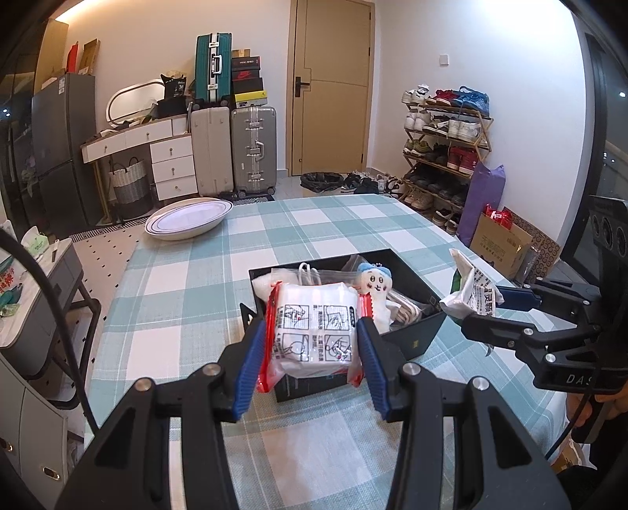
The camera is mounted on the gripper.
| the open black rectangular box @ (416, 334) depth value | 207mm. |
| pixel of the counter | (188, 283) |
